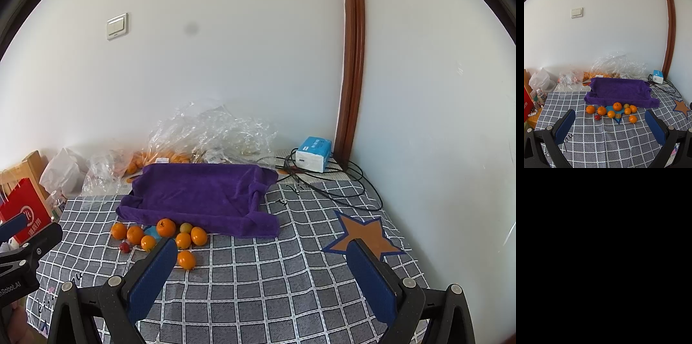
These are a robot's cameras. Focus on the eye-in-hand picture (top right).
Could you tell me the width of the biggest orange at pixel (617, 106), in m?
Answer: 0.041 m
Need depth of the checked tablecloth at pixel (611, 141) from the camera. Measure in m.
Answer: 0.250 m
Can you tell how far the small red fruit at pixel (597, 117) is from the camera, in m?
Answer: 0.323 m
